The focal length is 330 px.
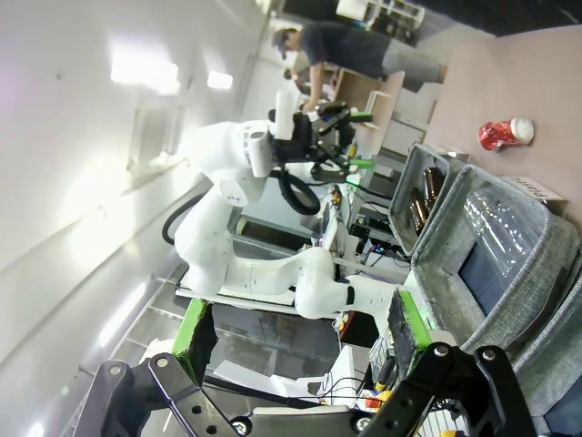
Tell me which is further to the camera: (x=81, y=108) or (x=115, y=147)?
(x=115, y=147)

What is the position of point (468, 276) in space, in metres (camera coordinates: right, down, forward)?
(0.331, 0.096, 0.556)

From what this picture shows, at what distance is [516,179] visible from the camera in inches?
17.31

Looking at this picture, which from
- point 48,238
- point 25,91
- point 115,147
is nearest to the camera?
point 25,91

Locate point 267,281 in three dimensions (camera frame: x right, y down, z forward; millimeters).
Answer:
(-67, 161, 931)

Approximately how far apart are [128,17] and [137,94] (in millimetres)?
703

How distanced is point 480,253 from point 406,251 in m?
0.20

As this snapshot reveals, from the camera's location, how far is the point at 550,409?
0.847 feet

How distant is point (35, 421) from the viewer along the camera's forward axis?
169.5cm

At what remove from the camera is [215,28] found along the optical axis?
3554 mm

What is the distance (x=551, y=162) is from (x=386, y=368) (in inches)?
32.18

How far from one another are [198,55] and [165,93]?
29.68 inches

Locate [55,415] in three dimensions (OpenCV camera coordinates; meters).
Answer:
(-1.989, 1.608, 1.955)

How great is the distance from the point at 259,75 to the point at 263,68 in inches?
4.77

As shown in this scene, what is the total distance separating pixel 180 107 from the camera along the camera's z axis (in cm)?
332.2

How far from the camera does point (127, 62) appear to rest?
229.3 cm

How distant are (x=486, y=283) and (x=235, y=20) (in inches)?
183.77

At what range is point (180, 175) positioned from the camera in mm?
3772

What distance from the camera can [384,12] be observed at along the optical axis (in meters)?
4.20

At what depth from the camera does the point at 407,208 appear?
0.92 m

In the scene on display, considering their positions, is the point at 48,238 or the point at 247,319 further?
the point at 247,319

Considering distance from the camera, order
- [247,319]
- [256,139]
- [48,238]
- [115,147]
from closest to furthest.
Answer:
[256,139] → [48,238] → [115,147] → [247,319]

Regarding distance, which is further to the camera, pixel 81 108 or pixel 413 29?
pixel 413 29
